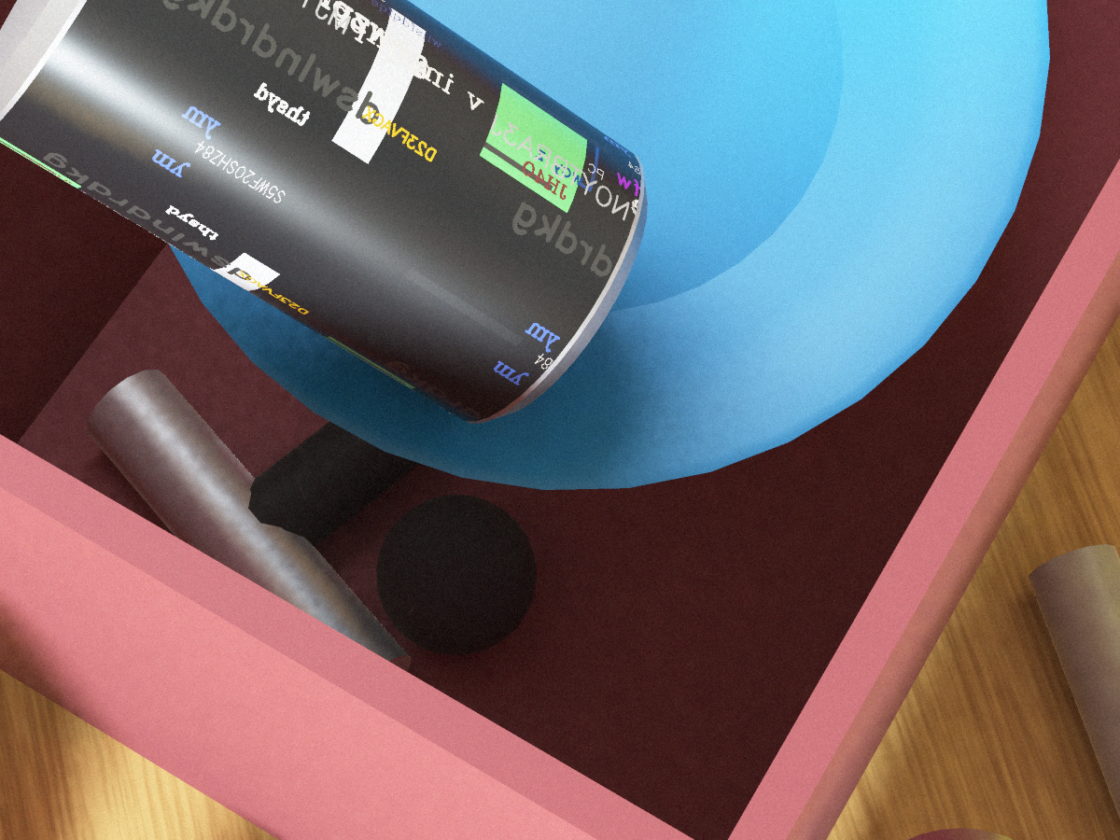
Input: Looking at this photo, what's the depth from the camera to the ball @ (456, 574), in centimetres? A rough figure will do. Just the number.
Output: 58
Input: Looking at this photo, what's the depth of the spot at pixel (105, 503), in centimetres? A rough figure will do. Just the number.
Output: 40
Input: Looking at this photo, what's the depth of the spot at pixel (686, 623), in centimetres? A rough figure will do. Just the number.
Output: 62
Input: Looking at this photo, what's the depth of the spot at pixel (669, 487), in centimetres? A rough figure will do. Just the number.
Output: 64
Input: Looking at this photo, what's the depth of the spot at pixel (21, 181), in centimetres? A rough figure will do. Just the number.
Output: 57
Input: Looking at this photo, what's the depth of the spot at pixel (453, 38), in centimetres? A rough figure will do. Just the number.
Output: 44
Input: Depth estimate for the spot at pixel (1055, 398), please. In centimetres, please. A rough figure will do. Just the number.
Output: 51
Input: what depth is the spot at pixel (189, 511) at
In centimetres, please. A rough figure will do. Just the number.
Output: 61
